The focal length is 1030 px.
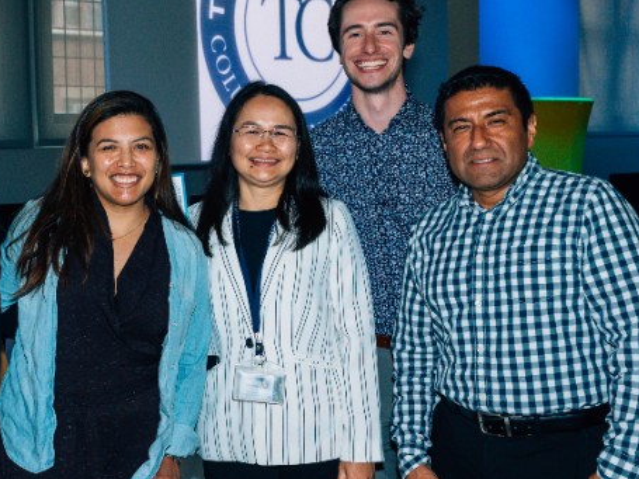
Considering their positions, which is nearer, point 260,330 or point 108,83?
point 260,330

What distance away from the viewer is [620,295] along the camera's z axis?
189 cm

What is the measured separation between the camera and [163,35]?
230 inches

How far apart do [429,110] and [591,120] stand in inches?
378

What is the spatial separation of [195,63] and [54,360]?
441cm

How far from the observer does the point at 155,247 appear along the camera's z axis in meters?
1.98

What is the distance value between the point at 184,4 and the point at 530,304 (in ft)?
14.4

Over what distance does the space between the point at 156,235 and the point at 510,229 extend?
653mm

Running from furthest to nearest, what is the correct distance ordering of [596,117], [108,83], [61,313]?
[596,117], [108,83], [61,313]

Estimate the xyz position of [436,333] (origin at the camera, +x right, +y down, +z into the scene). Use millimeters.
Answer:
(220, 185, 2111)

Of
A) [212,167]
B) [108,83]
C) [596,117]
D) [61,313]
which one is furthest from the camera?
[596,117]

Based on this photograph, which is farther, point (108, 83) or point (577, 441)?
point (108, 83)

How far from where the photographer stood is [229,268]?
2.12 meters

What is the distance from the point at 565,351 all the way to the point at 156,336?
73cm

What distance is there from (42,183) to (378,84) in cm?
528

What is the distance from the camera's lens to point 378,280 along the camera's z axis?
2548 mm

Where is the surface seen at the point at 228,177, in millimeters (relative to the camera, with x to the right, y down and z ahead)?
(-196, -131, 2196)

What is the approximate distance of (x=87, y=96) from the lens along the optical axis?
25.7 ft

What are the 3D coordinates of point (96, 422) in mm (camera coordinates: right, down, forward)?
(-416, 343, 1894)

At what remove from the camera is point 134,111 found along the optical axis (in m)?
1.91

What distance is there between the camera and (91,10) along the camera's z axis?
778cm

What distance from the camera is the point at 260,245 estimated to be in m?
2.15

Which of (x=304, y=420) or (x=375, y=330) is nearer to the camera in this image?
(x=304, y=420)
